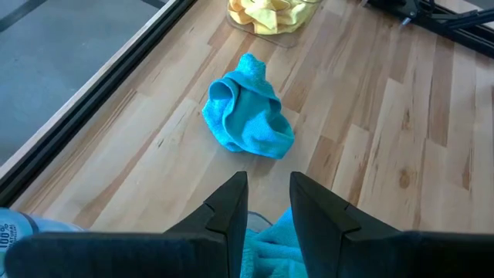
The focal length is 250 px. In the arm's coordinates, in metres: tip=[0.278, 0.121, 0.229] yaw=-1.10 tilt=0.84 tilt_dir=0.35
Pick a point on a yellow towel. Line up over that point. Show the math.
Yellow towel: pixel (276, 16)
Spot straight below the gripper: (233, 242)
Error right in the picture ~ 0.061 m
Error up in the picture ~ 0.364 m
Picture right, in the arm's axes = (cos(yaw), sin(yaw)) = (cos(-1.10), sin(-1.10)) = (0.454, -0.891)
Picture up, in the arm's axes = (-sin(yaw), cos(yaw)) = (0.891, 0.454)
Move = error right * picture right + error up * picture up = 0.061 * (0.454, -0.891) + 0.364 * (0.891, 0.454) = (0.352, 0.111) m
Goal = tip + move = (0.278, 0.121) + (0.352, 0.111) = (0.630, 0.232) m
Length of the move = sqrt(0.352**2 + 0.111**2) = 0.369 m
Lined up before the move (within 0.02 m)? 0.369 >= 0.02, so no
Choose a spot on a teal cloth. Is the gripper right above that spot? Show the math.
Teal cloth: pixel (248, 123)
Spot straight below the gripper: (233, 242)
Error right in the picture ~ 0.011 m
Error up in the picture ~ 0.143 m
Picture right, in the arm's axes = (cos(yaw), sin(yaw)) = (cos(-1.10), sin(-1.10)) = (0.454, -0.891)
Picture up, in the arm's axes = (-sin(yaw), cos(yaw)) = (0.891, 0.454)
Move = error right * picture right + error up * picture up = 0.011 * (0.454, -0.891) + 0.143 * (0.891, 0.454) = (0.132, 0.055) m
Goal = tip + move = (0.278, 0.121) + (0.132, 0.055) = (0.410, 0.176) m
Length of the move = sqrt(0.132**2 + 0.055**2) = 0.143 m
Lined up (within 0.02 m)? 0.143 >= 0.02, so no
